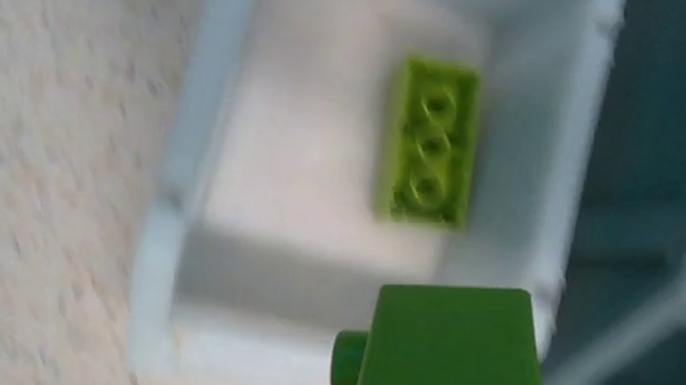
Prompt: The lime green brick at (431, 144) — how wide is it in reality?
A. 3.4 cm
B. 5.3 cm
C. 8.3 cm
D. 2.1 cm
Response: A

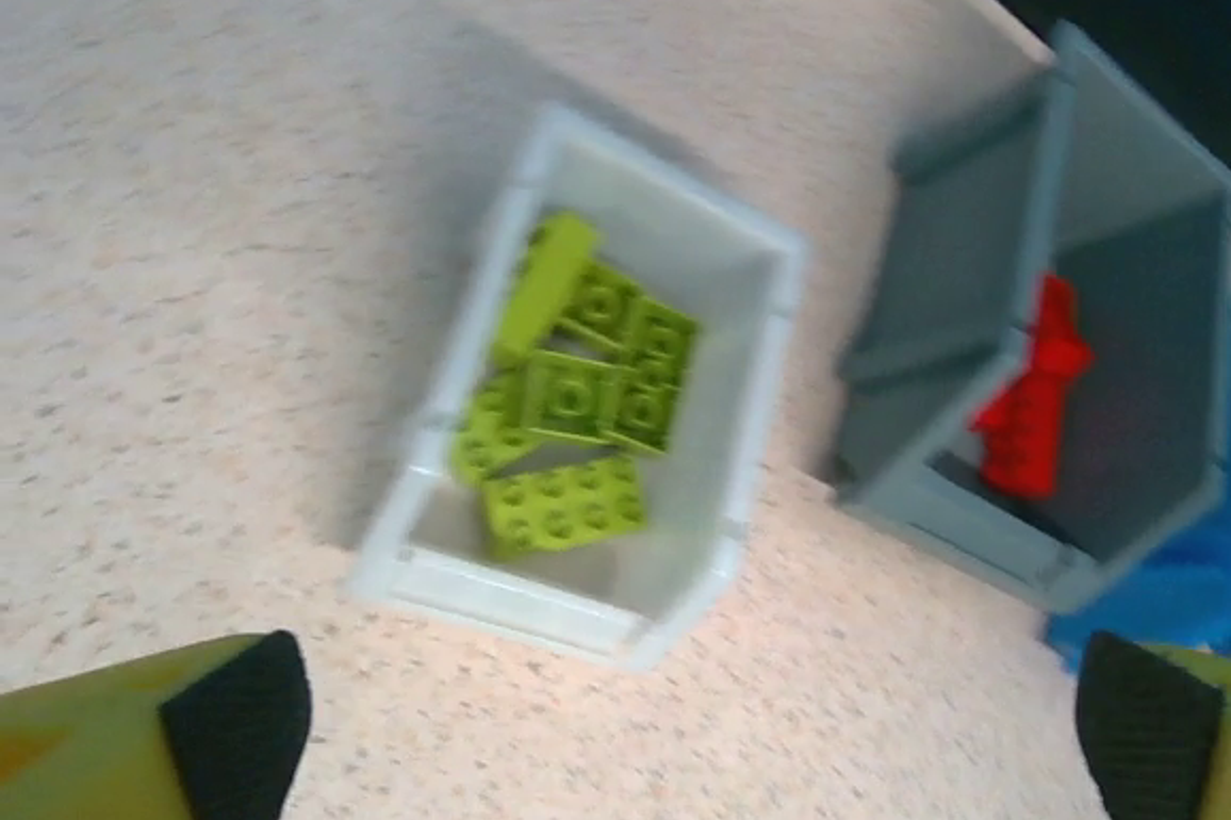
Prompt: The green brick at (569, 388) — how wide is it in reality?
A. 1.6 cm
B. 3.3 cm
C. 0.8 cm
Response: B

